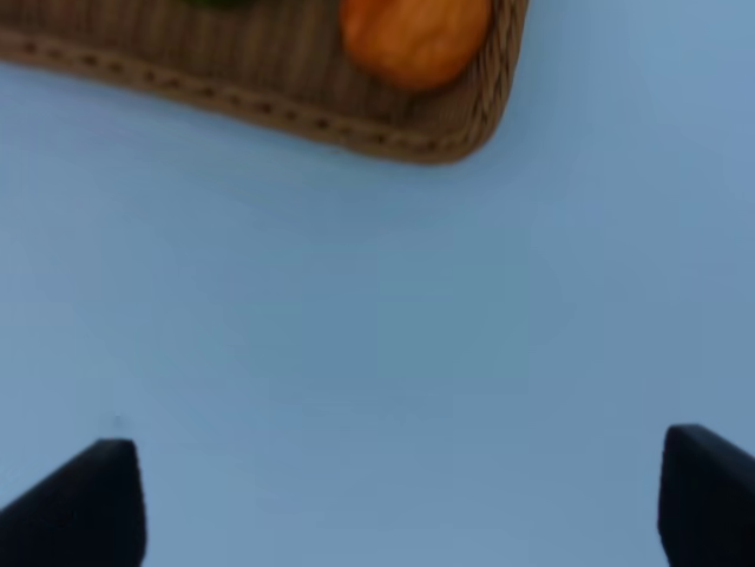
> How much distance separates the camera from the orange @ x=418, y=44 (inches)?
roughly 13.0 inches
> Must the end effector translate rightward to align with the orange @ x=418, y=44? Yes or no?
yes
